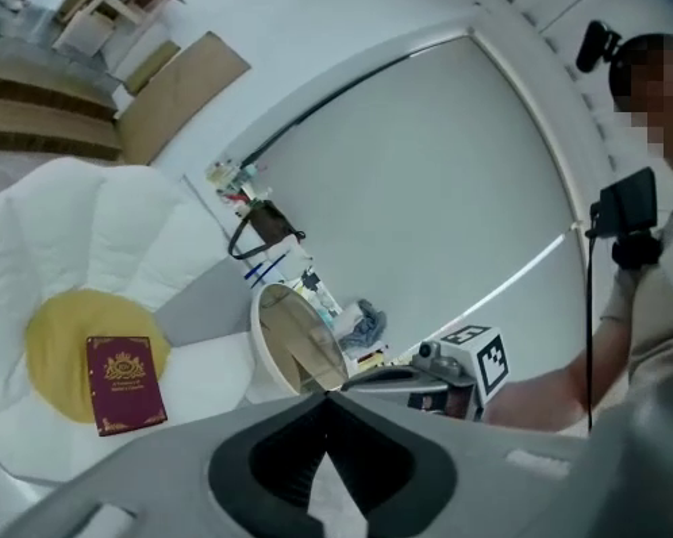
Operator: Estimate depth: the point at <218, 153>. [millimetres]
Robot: ~1034 millimetres.
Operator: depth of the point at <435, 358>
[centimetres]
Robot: ~21.1 centimetres.
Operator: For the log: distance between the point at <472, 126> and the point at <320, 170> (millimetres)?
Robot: ~1125 millimetres.
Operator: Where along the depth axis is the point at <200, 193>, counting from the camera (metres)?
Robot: ~1.070 metres.
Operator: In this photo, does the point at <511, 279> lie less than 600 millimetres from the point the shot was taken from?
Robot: No.
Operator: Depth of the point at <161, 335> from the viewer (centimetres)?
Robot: ~50.5 centimetres.
